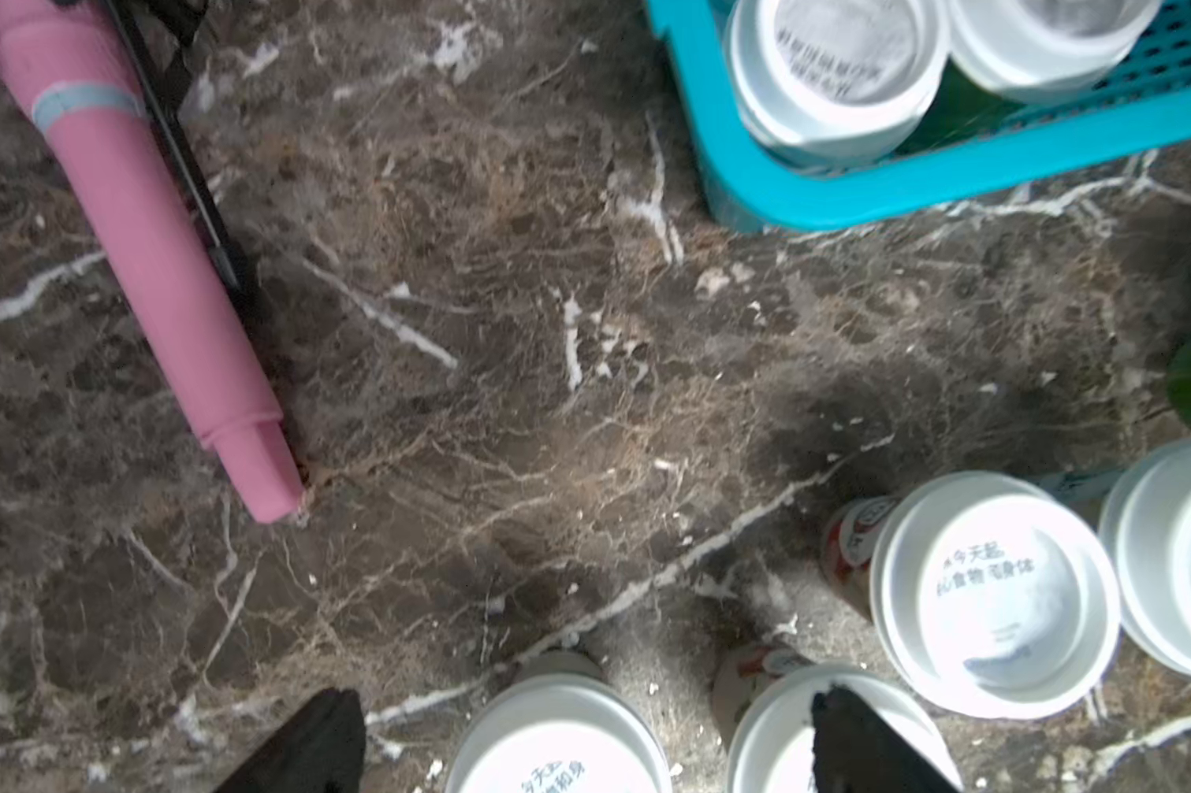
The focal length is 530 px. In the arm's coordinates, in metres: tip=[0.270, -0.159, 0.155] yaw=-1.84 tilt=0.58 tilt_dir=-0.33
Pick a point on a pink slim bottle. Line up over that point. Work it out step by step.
Pink slim bottle: pixel (153, 240)
Where the gripper would land: (573, 570)
Error right in the image ≈ -0.167 m
Error up in the image ≈ 0.126 m
Image right, in the arm's axes = (cos(yaw), sin(yaw)) = (cos(-1.84), sin(-1.84)) = (-0.266, -0.964)
Image up, in the arm's axes = (-sin(yaw), cos(yaw)) = (0.964, -0.266)
Move = error right · image right + error up · image up = -0.167 · (-0.266, -0.964) + 0.126 · (0.964, -0.266) = (0.166, 0.127) m
Goal = tip + move = (0.270, -0.159) + (0.166, 0.127) = (0.436, -0.032) m
Length of the move = √(0.166² + 0.127²) = 0.209 m
Lined up before the move (within 0.02 m)? 0.209 ≥ 0.02, so no
